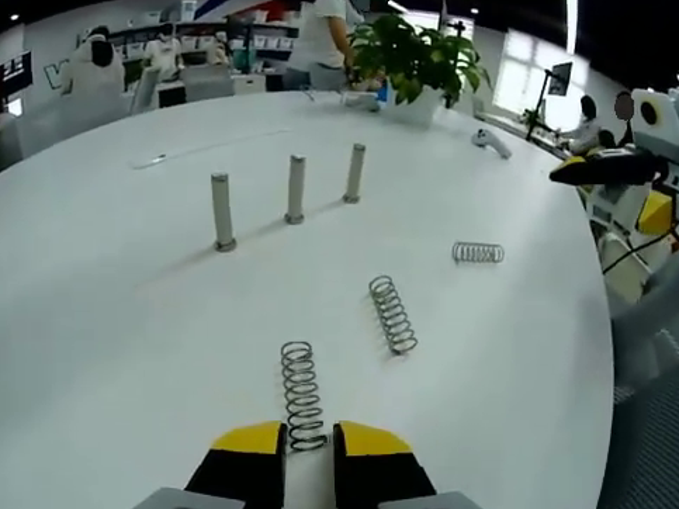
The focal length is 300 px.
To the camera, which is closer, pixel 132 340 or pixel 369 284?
pixel 132 340

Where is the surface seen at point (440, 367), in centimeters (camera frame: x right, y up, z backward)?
(5.8, -6.2, -15.2)

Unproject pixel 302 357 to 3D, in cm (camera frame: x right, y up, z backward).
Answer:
(-1.9, -5.3, -14.6)

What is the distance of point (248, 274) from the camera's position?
193 mm

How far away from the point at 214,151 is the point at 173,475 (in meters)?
0.421

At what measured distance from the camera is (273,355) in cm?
14.5

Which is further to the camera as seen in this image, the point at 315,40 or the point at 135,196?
the point at 315,40

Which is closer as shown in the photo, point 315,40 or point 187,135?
point 187,135

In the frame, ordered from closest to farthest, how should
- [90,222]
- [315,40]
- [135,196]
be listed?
[90,222] → [135,196] → [315,40]

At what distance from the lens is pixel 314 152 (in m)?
0.425

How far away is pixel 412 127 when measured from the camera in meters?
0.754

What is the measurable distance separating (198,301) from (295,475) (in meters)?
0.117

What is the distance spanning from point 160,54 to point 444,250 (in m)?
4.888

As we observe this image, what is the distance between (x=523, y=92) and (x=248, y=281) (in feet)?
20.022

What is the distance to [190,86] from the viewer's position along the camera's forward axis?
1820 mm

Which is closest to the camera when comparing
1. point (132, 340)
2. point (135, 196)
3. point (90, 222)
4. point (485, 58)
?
point (132, 340)

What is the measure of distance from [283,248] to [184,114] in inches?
27.73

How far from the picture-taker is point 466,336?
173 millimetres

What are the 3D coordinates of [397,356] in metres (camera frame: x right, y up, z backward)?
(0.032, -0.055, -0.155)

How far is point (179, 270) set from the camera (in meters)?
0.186

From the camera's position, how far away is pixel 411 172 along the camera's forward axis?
0.413m

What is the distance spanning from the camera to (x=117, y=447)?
0.278 ft

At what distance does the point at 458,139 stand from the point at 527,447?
810 millimetres
